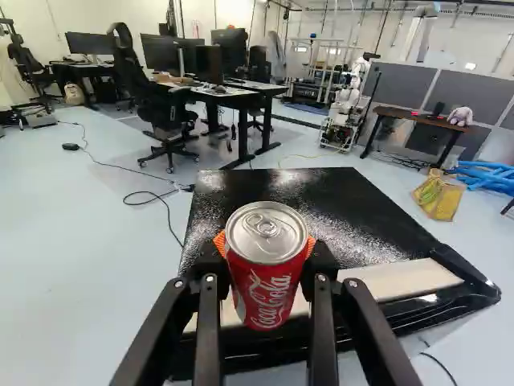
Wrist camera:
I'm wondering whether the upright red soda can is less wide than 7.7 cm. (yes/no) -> yes
